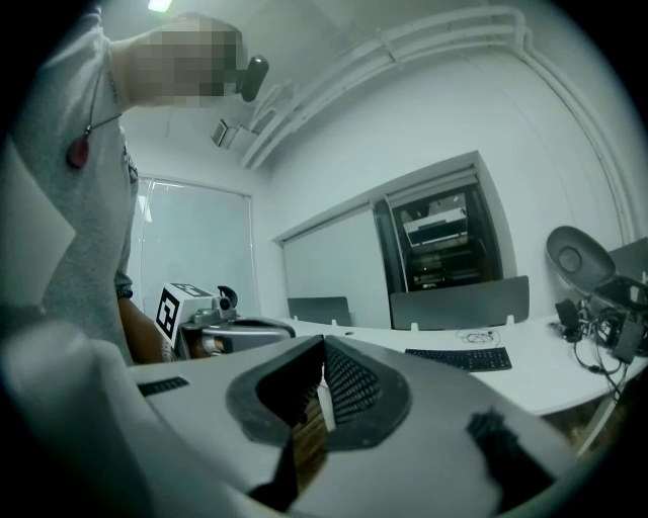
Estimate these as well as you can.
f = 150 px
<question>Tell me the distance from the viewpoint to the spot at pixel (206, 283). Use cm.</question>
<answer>Maybe 130.0 cm.</answer>
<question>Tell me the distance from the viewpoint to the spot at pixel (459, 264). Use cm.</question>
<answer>Maybe 102.5 cm.</answer>
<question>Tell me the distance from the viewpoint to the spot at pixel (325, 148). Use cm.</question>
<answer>Maybe 137.4 cm.</answer>
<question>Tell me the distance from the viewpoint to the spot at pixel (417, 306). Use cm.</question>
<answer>Maybe 81.4 cm.</answer>
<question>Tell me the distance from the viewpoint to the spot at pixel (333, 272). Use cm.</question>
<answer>Maybe 145.8 cm.</answer>
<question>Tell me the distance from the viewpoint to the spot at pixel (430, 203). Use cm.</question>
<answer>Maybe 103.5 cm.</answer>
